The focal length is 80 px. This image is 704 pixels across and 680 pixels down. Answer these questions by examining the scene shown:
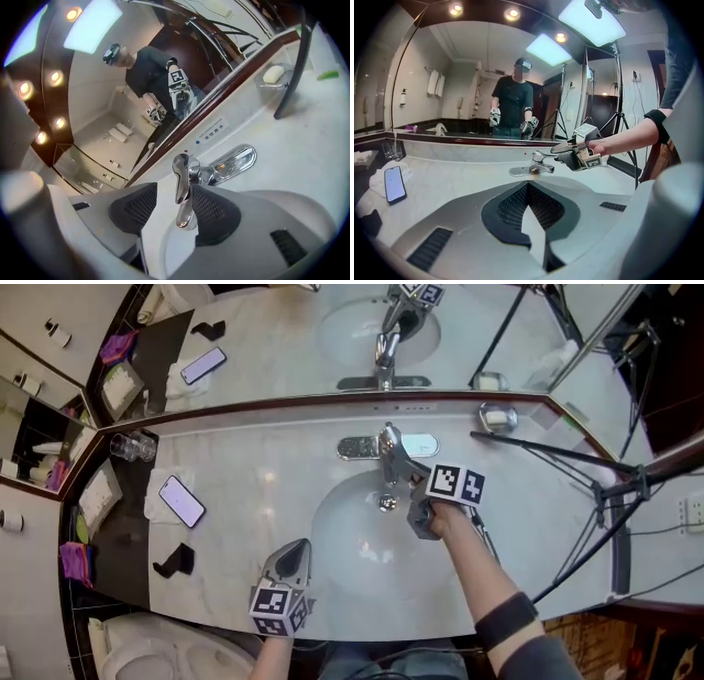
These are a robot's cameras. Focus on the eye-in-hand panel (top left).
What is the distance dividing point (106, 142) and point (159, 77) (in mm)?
1328

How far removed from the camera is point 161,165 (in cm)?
33.8

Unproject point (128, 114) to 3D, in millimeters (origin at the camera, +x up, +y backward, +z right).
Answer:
(631, -1573, -1062)

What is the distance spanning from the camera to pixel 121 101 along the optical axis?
1.433 metres

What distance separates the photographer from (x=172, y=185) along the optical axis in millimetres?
318

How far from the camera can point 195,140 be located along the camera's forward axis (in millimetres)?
248

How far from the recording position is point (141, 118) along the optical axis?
164.4 cm

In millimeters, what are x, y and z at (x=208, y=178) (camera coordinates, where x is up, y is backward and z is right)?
(-86, -181, 75)

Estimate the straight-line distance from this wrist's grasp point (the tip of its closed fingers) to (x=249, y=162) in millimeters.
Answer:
166

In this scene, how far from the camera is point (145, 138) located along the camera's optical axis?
72.38 inches

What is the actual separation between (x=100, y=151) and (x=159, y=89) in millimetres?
1271

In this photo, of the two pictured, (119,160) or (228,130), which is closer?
(228,130)

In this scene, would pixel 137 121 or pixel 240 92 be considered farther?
pixel 137 121

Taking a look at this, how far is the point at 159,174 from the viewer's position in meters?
0.392

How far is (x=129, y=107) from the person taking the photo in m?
1.509

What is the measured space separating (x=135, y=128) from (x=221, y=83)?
6.299 ft

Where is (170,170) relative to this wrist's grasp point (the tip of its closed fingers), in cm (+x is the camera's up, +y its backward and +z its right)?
(-7.5, -25.5, -2.3)

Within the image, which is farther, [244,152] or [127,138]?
[127,138]

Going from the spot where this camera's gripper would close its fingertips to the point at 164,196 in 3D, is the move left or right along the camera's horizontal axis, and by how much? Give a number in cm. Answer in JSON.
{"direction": "left", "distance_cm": 4.8}

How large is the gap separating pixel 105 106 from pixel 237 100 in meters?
2.175

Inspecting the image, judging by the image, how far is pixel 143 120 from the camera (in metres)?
1.670

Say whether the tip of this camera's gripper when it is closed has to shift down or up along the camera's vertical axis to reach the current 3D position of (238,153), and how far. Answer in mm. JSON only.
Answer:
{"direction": "up", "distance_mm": 27}

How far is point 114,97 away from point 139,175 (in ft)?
6.169

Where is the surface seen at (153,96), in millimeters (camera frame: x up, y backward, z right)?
(479, -760, -238)

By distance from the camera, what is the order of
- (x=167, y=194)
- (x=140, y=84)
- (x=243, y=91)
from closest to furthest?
(x=243, y=91) → (x=167, y=194) → (x=140, y=84)

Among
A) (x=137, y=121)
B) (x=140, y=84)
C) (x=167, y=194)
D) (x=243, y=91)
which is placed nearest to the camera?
(x=243, y=91)

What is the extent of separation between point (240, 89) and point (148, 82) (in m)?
0.810
